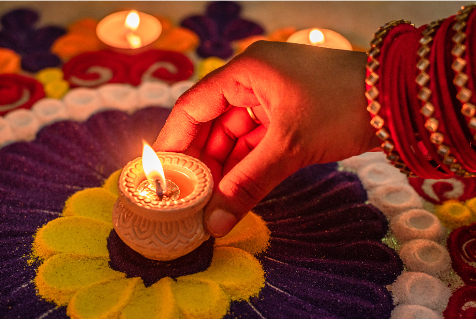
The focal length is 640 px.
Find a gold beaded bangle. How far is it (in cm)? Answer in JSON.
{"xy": [375, 93], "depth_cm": 28.4}
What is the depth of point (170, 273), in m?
0.31
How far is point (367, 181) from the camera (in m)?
0.37
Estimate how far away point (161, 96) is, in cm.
41.6
